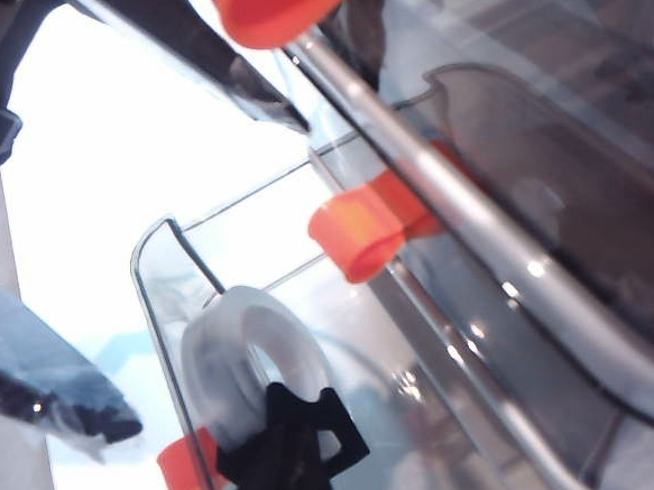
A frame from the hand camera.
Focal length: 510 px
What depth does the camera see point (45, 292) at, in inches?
approximately 14 in
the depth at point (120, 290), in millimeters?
approximately 335 mm
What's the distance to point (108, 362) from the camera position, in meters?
approximately 0.30 m
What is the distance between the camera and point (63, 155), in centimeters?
approximately 44 cm
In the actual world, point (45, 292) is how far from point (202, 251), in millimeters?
approximately 112 mm
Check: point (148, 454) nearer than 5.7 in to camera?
nope
